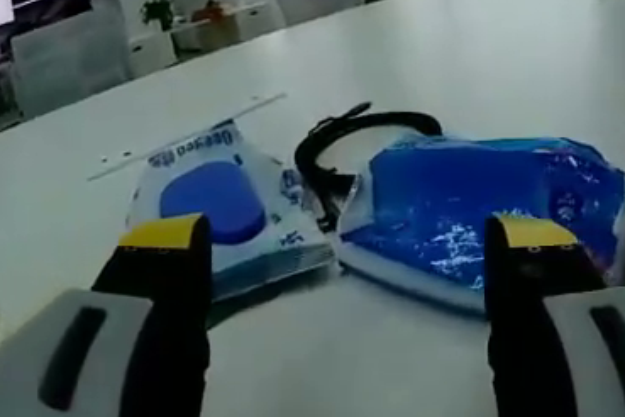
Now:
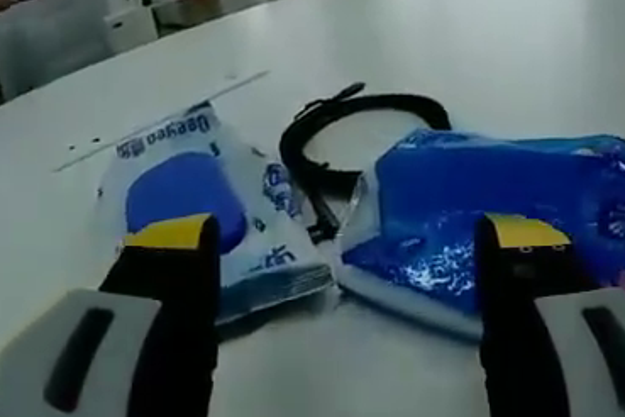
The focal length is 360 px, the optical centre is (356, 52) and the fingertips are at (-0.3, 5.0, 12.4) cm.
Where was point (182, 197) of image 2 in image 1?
[209, 198]
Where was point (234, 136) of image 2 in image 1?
[255, 148]
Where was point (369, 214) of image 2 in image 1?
[365, 204]
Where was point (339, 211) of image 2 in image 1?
[342, 204]
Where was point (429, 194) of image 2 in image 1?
[414, 187]
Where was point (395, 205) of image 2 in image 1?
[387, 198]
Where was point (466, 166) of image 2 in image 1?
[444, 164]
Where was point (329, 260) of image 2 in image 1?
[332, 241]
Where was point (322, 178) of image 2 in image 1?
[331, 182]
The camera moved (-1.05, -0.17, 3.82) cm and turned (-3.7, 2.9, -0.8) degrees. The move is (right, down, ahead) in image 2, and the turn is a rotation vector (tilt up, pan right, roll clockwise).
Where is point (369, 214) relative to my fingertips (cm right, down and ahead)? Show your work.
Match in image 1: (365, 204)
Lens distortion: small
With the camera's turn undone = (365, 204) rotated by (3.7, -2.9, 0.8) degrees = (345, 177)
Parallax in y = 177 - 214 = -37 px
Pixels from centre = 177 - 52 = 125 px
Depth = (focal length * move down - pixels from centre * move ahead) / parallax = (360 * (-0.17) - 125 * 3.82) / (-37) = (-61.2 - 477.5) / (-37) = -538.7 / (-37) = 14.6 cm
Right of the camera ~ 0.6 cm
Down from the camera ~ 7.0 cm
Offset = (right, down, depth) - fingertips = (0.6, 7.0, 14.6) - (-0.3, 5.0, 12.4) = (0.9, 2.0, 2.2) cm
Between the fingers? no
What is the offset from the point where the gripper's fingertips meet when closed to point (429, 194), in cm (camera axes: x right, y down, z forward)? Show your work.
Match in image 1: (414, 187)
Lens distortion: small
With the camera's turn undone = (414, 187) rotated by (3.7, -2.9, 0.8) degrees = (393, 161)
Parallax in x = 393 - 429 = -36 px
Pixels from centre = 393 - 356 = 37 px
Depth = (focal length * move right - pixels from centre * move ahead) / parallax = (360 * (-1.05) - 37 * 3.82) / (-36) = (-378 - 141.34) / (-36) = -519.34 / (-36) = 14.4 cm
Right of the camera ~ 3.1 cm
Down from the camera ~ 6.1 cm
Offset = (right, down, depth) - fingertips = (3.1, 6.1, 14.4) - (-0.3, 5.0, 12.4) = (3.4, 1.1, 2.0) cm
Between the fingers? no
